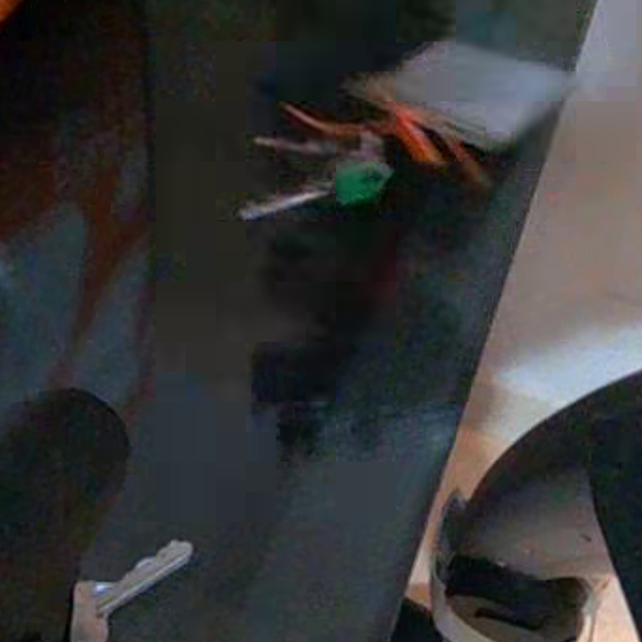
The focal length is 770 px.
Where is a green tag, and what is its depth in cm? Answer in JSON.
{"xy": [361, 179], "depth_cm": 26.2}
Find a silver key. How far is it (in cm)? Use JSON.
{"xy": [94, 597], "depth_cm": 19.2}
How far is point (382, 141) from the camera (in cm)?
26.9
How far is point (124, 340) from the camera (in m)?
0.229
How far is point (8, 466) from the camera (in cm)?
7.5
